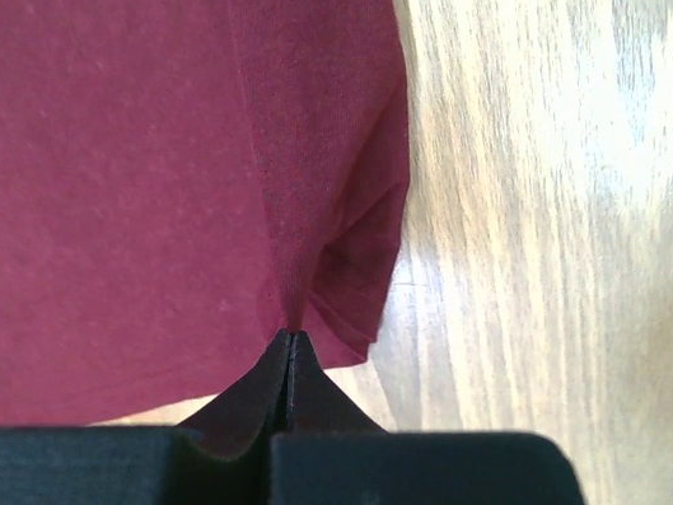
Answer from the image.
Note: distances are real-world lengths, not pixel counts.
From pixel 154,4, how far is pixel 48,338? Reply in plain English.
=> About 0.177 m apart.
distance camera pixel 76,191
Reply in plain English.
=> That's 0.219 m.
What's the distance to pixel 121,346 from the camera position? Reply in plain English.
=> Close to 0.245 m.
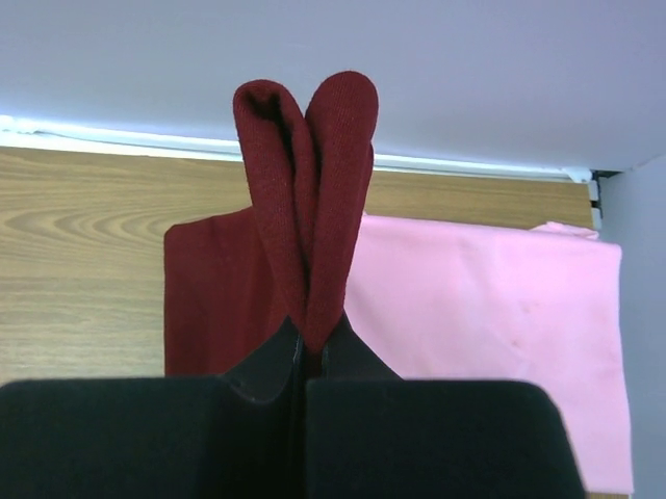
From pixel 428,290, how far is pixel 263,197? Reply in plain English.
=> About 0.236 m apart.
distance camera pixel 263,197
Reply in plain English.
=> That's 0.110 m.
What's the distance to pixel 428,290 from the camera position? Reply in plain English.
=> Close to 0.322 m.
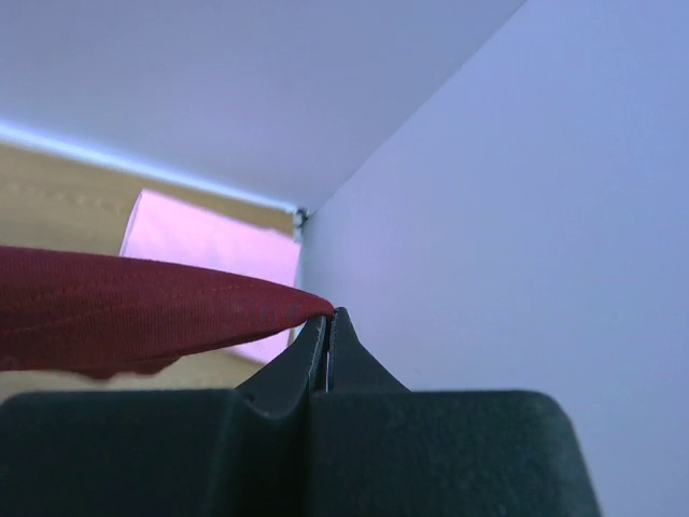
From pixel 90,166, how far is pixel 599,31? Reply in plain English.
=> About 0.600 m apart.
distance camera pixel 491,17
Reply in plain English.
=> That's 0.414 m.
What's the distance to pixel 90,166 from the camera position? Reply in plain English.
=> Close to 0.569 m.
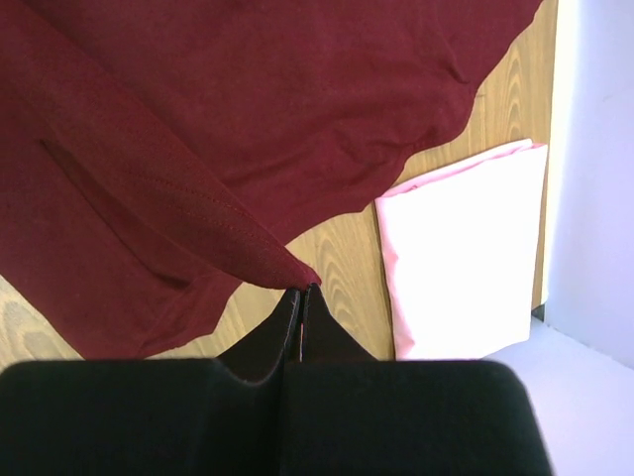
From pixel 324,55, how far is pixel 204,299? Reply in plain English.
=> About 0.196 m apart.
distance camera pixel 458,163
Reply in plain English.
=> That's 0.368 m.
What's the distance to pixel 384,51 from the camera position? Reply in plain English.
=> Close to 0.298 m.
